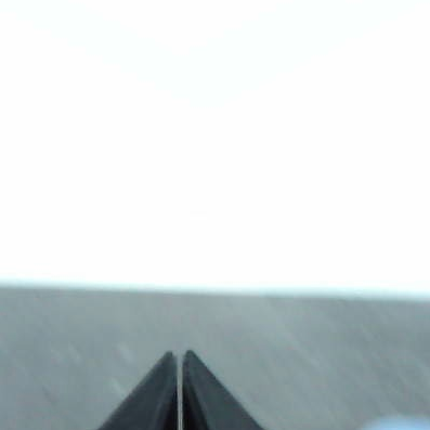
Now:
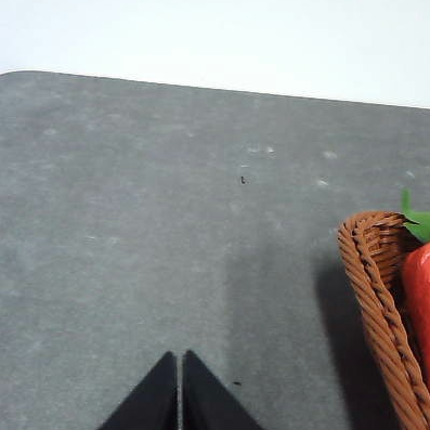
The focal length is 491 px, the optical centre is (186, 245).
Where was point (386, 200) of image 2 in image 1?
hidden
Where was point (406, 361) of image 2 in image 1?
out of view
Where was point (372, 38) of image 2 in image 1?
[152, 236]
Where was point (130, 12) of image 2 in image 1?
out of view
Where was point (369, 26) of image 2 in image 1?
[149, 228]
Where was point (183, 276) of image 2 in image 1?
out of view
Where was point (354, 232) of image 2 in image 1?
out of view
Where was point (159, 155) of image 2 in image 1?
out of view
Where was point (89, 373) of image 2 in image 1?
out of view
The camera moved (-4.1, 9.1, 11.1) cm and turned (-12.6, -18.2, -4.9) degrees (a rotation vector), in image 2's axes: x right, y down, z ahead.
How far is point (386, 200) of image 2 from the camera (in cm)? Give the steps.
In image 1: hidden, so can't triangulate
Depth by eye ≈ 46.8 cm
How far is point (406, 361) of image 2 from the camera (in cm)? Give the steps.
In image 1: out of view, so can't triangulate
Depth by eye ≈ 20.6 cm
